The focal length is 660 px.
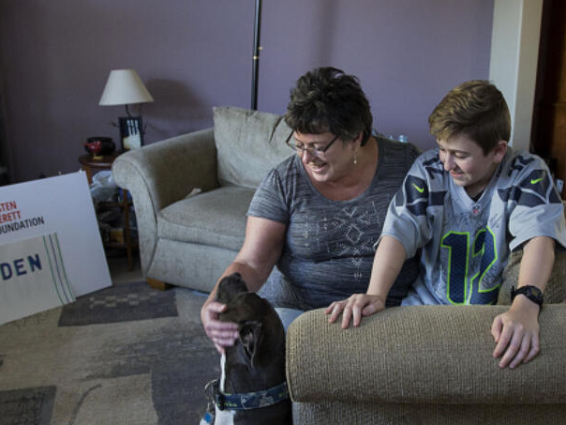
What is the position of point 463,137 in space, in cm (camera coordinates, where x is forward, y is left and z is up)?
(137, -38, 16)

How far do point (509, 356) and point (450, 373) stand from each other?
0.36ft

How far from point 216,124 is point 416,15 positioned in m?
1.65

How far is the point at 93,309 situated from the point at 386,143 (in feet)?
5.65

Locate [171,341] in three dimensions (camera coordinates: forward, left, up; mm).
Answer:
(2639, 429, -509)

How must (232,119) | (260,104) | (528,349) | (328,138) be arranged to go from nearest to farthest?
(528,349) → (328,138) → (232,119) → (260,104)

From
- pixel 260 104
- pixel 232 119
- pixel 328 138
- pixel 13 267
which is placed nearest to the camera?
pixel 328 138

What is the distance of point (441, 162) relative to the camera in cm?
153

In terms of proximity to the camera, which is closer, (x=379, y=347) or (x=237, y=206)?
(x=379, y=347)

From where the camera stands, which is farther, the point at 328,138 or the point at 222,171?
the point at 222,171

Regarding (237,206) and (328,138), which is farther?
(237,206)

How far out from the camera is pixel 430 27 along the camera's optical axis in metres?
4.34

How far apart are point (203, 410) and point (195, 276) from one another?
1.01m

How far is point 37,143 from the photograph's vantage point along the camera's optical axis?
393 cm

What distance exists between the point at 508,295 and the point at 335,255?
49 cm

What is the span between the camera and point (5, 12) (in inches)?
147

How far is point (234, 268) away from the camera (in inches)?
65.8

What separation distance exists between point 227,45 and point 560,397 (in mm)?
3305

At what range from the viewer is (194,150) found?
11.2 ft

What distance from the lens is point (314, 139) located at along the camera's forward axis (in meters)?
1.56

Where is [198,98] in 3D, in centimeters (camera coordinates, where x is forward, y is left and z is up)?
(410, 49, 67)

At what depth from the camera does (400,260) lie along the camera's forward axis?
4.90 feet

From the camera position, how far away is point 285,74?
165 inches
